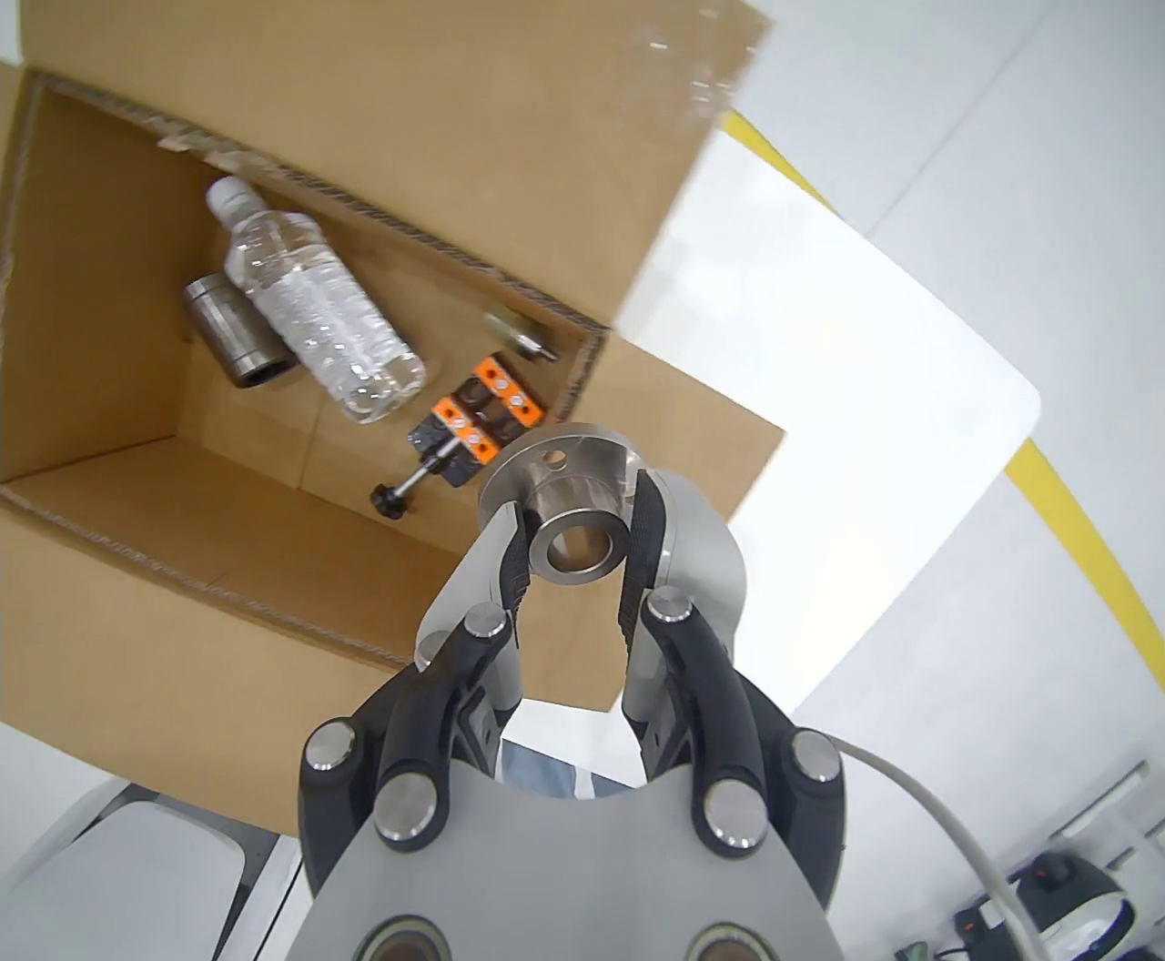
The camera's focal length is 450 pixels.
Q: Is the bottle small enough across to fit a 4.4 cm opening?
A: no
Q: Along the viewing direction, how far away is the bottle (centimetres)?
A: 28.7 cm
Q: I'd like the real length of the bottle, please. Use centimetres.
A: 18.9 cm
